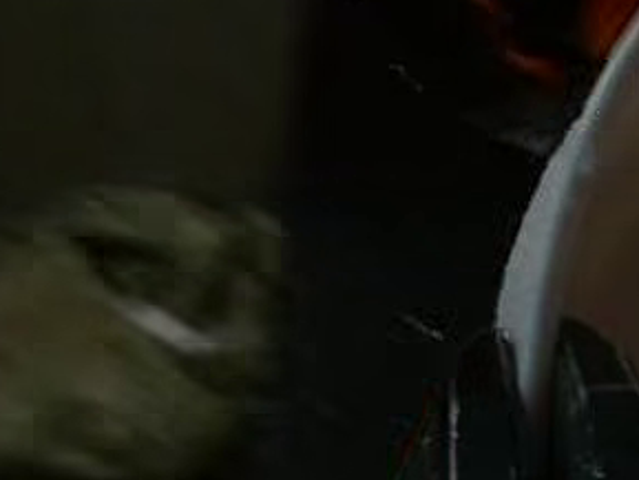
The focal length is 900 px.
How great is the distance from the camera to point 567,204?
8.7 centimetres

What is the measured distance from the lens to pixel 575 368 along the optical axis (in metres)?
0.084

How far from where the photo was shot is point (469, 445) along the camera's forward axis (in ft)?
0.261

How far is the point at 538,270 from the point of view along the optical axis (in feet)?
0.292

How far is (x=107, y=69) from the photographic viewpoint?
3.023 feet

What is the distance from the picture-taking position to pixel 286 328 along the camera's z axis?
0.324 meters

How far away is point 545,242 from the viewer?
0.292ft

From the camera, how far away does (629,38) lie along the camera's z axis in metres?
0.088

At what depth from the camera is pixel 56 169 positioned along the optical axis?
92.7 centimetres
